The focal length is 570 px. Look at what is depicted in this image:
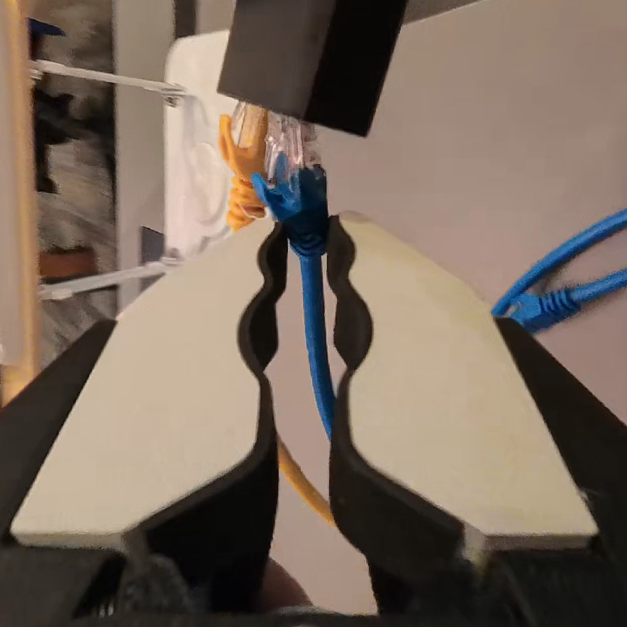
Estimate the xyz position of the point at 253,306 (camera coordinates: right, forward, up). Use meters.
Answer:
(-0.010, 0.097, 0.002)

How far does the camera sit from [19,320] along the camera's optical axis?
0.345m

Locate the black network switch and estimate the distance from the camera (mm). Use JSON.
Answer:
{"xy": [318, 20], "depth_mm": 95}

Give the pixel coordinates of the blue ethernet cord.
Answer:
(316, 329)

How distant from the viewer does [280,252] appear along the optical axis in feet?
0.386

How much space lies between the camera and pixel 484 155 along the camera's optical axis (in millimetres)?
261

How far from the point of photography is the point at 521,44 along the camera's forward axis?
0.238 meters

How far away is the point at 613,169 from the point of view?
0.716 feet

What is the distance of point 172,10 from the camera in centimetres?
47.0

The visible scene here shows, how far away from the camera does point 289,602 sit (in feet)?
0.367

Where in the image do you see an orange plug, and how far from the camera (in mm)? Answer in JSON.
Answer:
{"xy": [242, 152], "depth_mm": 127}

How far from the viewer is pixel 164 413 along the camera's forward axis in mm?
78
